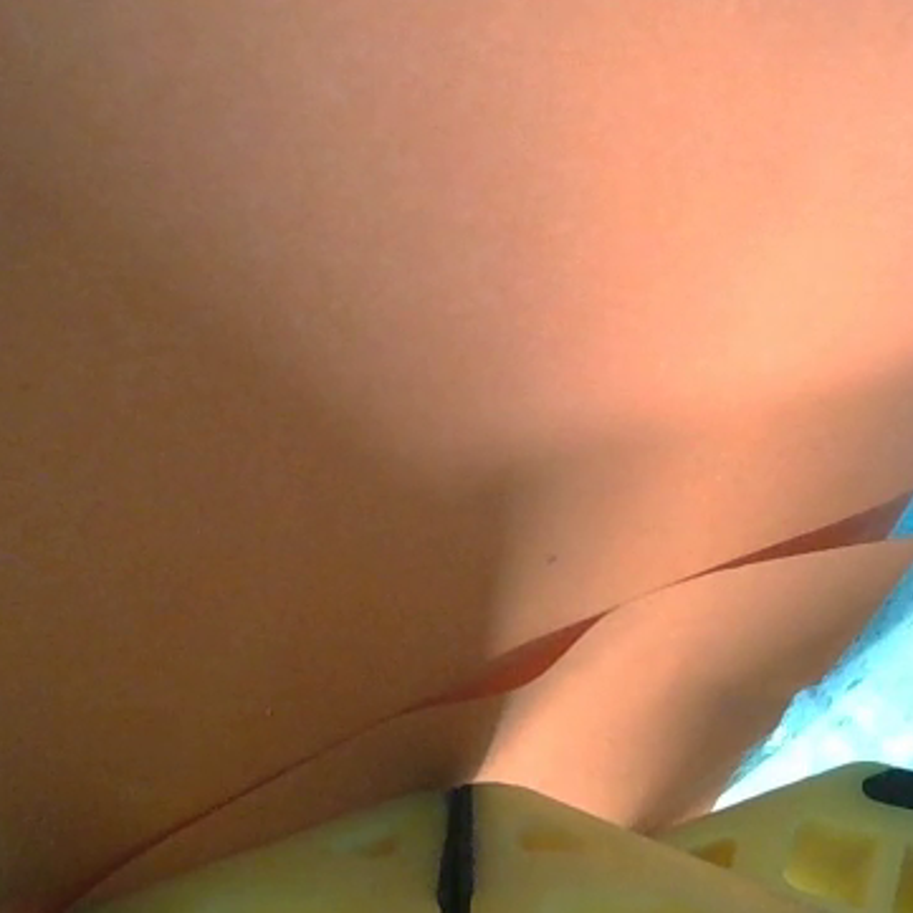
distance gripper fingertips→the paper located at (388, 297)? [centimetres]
Approximately 5.9 centimetres

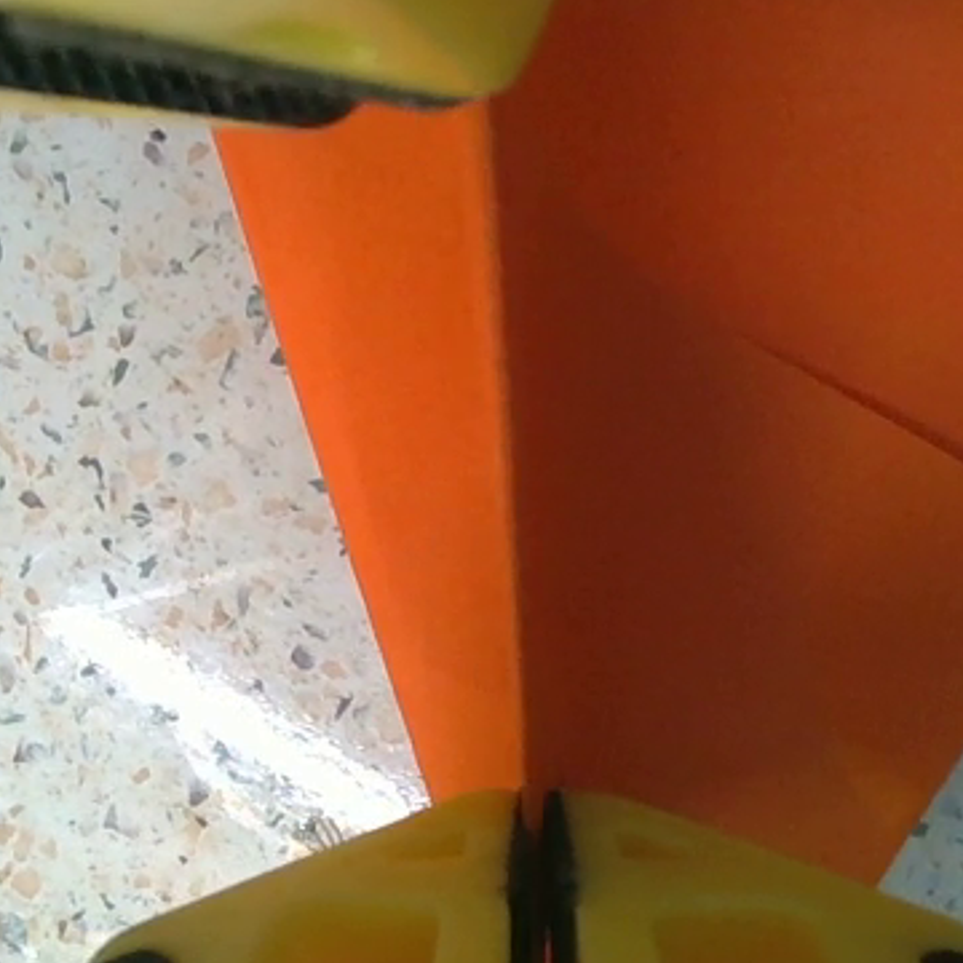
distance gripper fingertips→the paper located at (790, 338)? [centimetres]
Approximately 5.2 centimetres

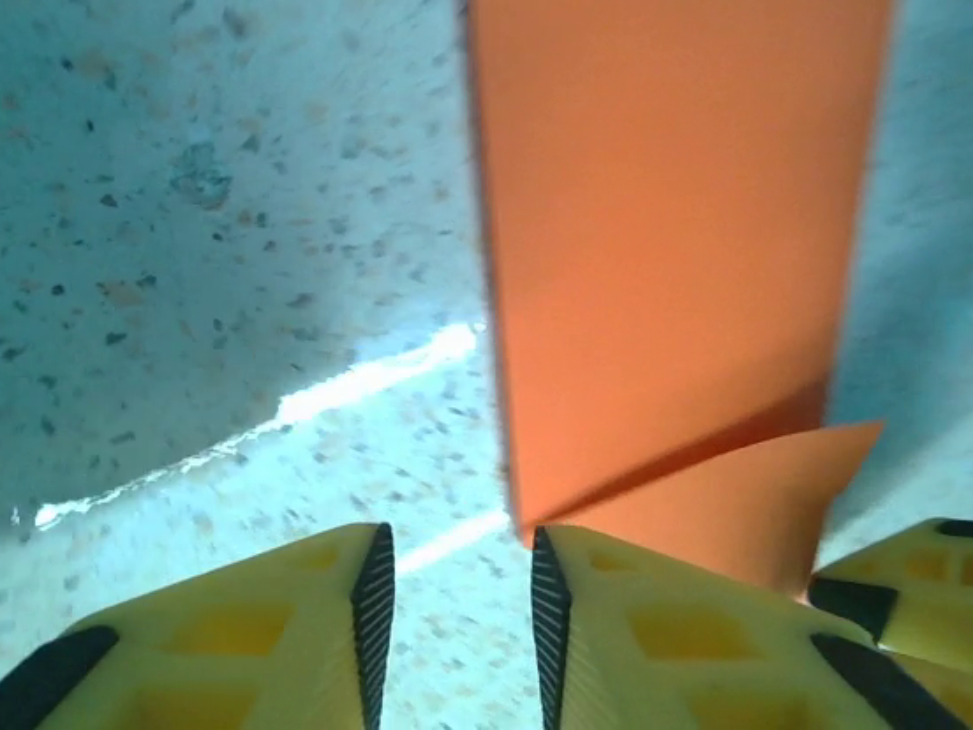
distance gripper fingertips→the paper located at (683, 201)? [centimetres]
Approximately 8.2 centimetres

